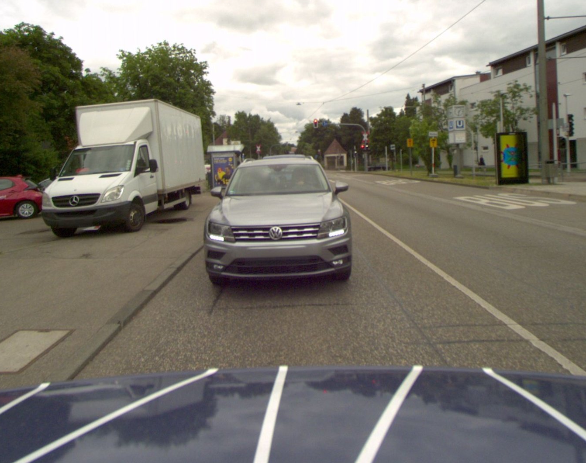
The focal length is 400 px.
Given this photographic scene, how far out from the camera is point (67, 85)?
2250 centimetres

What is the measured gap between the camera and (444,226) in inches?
392

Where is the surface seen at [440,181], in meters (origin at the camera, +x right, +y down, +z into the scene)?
(8.62, -3.00, 23.31)

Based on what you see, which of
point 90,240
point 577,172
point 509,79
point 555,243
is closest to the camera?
point 555,243

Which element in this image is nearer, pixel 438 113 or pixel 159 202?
pixel 159 202

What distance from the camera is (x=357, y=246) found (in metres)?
7.86

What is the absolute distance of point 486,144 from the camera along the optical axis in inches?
1694

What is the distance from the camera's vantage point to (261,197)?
6.83m

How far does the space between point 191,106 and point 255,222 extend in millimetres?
45280

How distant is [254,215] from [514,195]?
44.8 ft

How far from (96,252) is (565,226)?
10292 mm

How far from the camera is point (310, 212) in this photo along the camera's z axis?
197 inches

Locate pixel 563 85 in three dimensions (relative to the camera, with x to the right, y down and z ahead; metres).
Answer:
(22.18, -12.02, 31.69)

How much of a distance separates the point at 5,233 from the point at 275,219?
10.1 meters

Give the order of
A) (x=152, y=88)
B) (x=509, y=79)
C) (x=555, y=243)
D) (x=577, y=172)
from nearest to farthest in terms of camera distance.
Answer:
(x=555, y=243)
(x=577, y=172)
(x=509, y=79)
(x=152, y=88)

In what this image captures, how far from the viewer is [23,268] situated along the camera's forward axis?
673 centimetres

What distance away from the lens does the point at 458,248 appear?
7429 mm

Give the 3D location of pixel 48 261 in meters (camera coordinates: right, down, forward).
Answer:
(-4.42, 0.50, 7.24)

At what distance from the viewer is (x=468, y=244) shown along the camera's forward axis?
784cm

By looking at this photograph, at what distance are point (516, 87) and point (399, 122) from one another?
82.6 feet

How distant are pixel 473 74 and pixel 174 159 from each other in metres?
45.3

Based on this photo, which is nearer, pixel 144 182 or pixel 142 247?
pixel 142 247

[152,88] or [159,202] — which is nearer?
[159,202]
